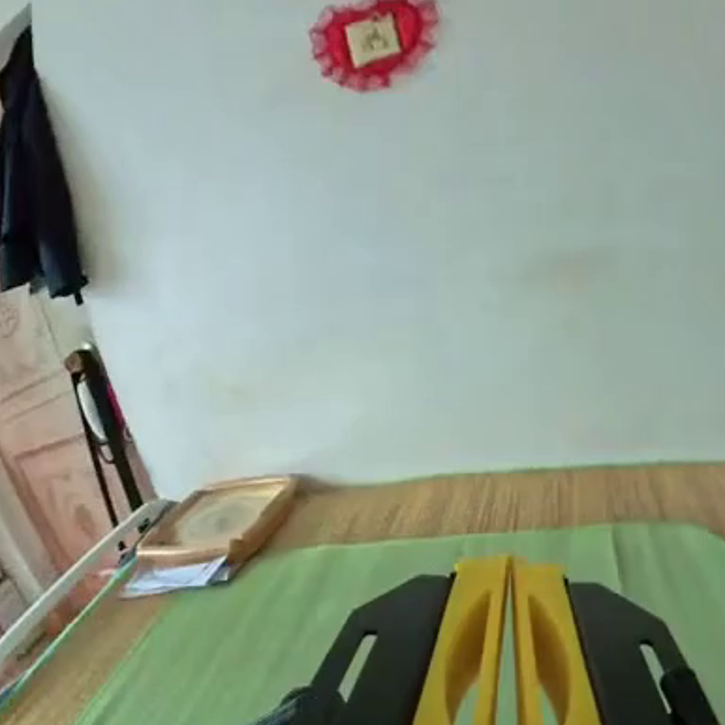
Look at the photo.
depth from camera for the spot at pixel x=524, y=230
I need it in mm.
1332 mm
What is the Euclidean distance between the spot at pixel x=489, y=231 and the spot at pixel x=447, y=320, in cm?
25.2 cm
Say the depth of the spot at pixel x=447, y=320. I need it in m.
1.432 m
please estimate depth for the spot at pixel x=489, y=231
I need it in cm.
136.2 cm
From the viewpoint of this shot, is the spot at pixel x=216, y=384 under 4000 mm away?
yep
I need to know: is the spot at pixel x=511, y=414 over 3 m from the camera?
nope
